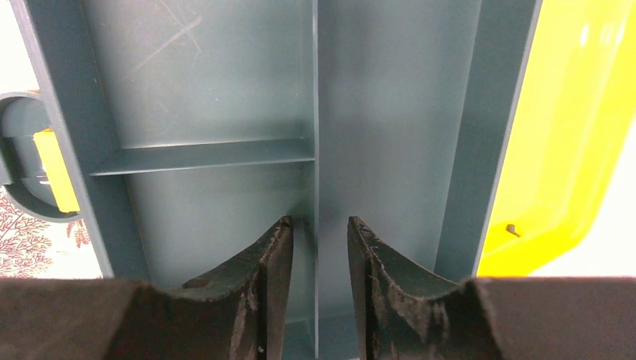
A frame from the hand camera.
<question>What's the range from the camera to the spot at pixel <174, 156>?
[a] 6 centimeters [b] 12 centimeters</question>
<answer>b</answer>
<question>What's the range from the camera to the spot at pixel <211, 28>?
[a] 11 centimeters [b] 22 centimeters</question>
<answer>a</answer>
<question>What's the range from the camera to the spot at pixel <115, 124>?
[a] 6 centimeters [b] 12 centimeters</question>
<answer>b</answer>
<question>What's the range from the camera to the spot at pixel <325, 244>?
[a] 17 centimeters [b] 34 centimeters</question>
<answer>a</answer>
<question>What's the range from the camera to the spot at pixel <77, 233>?
[a] 36 centimeters [b] 9 centimeters [c] 15 centimeters [d] 23 centimeters</question>
<answer>d</answer>
<question>What's the range from the camera to the spot at pixel <319, 26>?
[a] 21 centimeters [b] 12 centimeters</question>
<answer>b</answer>
<question>Tell me the distance between the camera and the spot at pixel <49, 254>.
[a] 45 centimeters [b] 23 centimeters</question>
<answer>b</answer>
